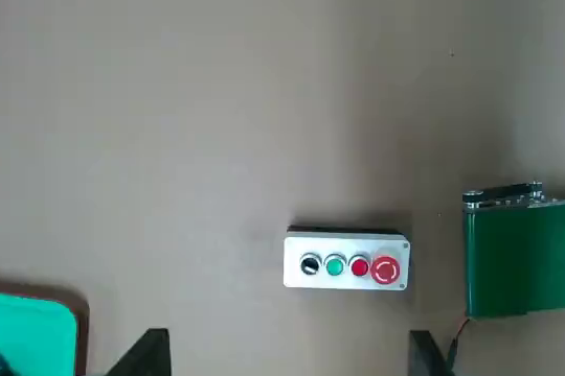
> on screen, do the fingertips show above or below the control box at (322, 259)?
below
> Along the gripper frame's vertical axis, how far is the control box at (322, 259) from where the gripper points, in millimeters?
down 71 mm
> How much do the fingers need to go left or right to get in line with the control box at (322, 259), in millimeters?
right 14 mm
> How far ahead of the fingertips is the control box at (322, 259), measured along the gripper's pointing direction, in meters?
0.384 m
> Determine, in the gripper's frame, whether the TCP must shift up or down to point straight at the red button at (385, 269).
down
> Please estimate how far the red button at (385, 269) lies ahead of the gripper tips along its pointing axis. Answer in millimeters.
370 mm
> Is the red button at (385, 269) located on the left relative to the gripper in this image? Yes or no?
no
